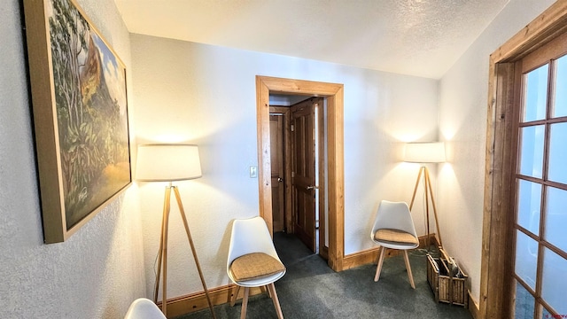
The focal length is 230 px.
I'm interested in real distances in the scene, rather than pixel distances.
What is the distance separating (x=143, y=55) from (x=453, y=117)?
3.05m

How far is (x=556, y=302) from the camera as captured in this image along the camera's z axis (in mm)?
1308

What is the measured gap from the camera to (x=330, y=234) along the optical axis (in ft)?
8.86

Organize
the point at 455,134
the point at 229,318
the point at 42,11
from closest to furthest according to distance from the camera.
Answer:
the point at 42,11 < the point at 229,318 < the point at 455,134

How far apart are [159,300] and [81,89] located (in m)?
1.84

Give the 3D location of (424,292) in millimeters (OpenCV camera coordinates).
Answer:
(1356, 1279, 2211)

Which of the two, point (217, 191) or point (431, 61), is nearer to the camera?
point (217, 191)

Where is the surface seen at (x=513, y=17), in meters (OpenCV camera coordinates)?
(1.53, -0.95, 1.53)

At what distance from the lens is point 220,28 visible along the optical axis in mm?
1771

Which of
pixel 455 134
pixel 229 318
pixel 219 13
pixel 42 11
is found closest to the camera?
pixel 42 11

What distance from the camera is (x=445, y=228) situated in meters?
2.72

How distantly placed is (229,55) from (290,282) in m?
2.29

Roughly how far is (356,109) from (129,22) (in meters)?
2.17

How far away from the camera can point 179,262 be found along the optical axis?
6.42 feet

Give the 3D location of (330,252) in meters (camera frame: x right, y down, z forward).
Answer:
(0.55, 1.08, 2.70)

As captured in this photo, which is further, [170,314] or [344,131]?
[344,131]

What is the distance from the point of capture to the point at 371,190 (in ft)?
8.97

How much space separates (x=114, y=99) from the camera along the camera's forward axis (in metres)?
1.23

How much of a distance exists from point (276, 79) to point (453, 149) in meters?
2.03

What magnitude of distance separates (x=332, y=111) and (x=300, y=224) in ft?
5.93

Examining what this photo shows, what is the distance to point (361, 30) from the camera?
190cm

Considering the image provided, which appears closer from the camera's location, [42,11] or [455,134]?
[42,11]

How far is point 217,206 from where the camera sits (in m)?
2.05
